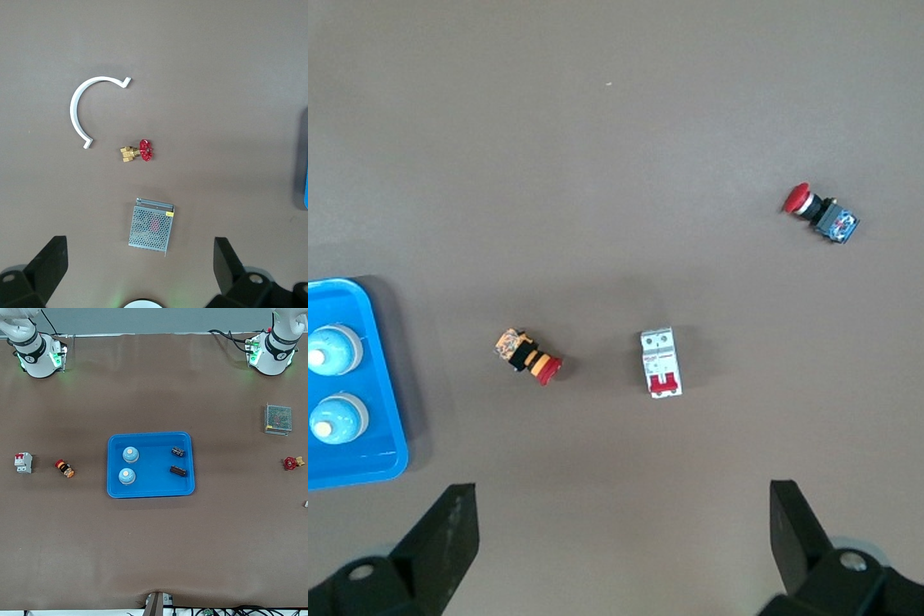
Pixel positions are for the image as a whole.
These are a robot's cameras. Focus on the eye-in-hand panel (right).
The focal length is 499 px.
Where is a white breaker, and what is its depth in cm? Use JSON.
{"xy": [661, 364], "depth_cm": 55.1}
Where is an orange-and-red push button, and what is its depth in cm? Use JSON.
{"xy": [528, 356], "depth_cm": 59.5}
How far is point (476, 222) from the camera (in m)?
0.596
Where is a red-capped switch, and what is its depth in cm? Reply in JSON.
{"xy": [820, 212], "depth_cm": 55.4}
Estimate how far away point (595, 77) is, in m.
0.561
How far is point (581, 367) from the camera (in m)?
0.625
